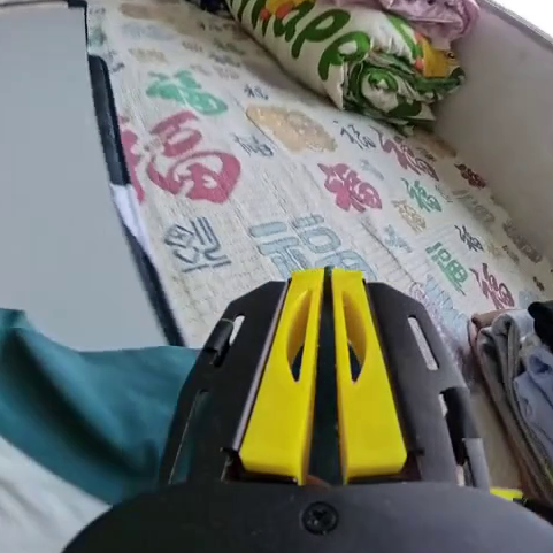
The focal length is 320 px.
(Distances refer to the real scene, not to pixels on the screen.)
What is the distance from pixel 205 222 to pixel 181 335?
20.7cm

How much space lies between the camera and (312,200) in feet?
2.24

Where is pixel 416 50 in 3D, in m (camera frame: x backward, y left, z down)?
(-1.048, -0.548, -0.939)

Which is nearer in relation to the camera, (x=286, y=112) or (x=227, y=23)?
(x=286, y=112)

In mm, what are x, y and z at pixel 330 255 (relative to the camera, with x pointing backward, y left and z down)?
(-596, -100, -38)

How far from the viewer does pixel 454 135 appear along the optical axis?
1.42 m

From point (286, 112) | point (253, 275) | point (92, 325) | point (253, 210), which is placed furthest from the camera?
point (286, 112)

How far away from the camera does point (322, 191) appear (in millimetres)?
723

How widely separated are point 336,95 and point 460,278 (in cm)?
83.1

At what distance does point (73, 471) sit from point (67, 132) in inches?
21.17

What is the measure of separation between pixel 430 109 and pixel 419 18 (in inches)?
22.63

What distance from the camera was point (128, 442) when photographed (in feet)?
0.89

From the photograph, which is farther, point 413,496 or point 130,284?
point 130,284

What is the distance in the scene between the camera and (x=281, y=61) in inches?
46.19

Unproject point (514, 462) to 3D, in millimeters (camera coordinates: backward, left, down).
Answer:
(-432, -424, 355)

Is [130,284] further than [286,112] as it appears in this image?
No

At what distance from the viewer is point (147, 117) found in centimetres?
63.4

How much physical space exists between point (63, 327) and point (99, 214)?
0.579 ft

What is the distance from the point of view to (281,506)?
0.05 m

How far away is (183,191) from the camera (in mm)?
544

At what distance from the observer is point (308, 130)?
91.3 centimetres

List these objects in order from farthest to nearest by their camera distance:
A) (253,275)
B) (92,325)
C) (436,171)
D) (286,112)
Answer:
(436,171) → (286,112) → (253,275) → (92,325)

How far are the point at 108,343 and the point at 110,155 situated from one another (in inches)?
13.42
